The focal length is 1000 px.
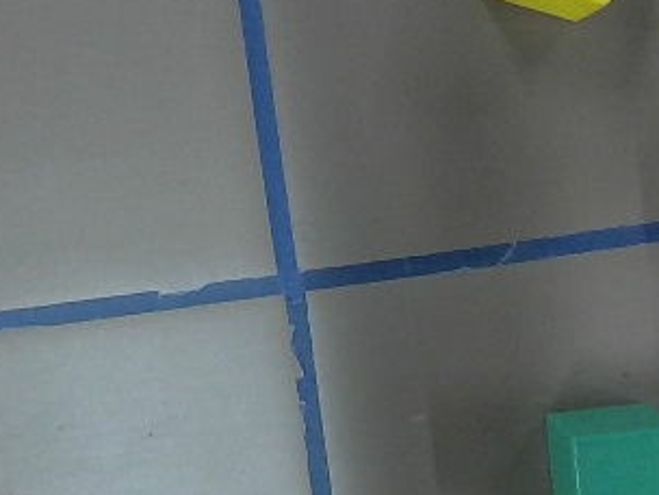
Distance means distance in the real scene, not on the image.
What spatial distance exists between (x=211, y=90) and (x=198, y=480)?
188 millimetres

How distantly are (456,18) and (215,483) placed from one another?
0.248 m

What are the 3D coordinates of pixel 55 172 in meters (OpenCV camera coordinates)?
(-0.129, -0.035, 0.473)

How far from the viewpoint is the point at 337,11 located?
47.0cm

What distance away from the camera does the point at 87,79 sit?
0.470 m

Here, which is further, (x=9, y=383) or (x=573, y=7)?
(x=9, y=383)

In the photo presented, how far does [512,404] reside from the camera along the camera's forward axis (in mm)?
485

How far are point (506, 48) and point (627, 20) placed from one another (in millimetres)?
56

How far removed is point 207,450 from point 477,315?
0.482ft

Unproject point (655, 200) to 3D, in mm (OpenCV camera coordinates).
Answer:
(153, -21, 479)

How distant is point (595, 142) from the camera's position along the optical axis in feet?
1.562

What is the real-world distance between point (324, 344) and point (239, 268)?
5.5 cm

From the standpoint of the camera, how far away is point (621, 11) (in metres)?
0.472

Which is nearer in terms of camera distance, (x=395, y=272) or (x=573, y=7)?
(x=573, y=7)

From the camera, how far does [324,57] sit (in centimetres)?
47.1

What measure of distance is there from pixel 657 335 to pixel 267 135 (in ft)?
0.686

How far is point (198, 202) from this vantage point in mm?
475

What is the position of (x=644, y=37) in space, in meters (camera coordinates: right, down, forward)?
(0.144, -0.095, 0.473)

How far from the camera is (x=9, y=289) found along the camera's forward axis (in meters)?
0.477

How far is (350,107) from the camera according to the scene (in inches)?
18.63
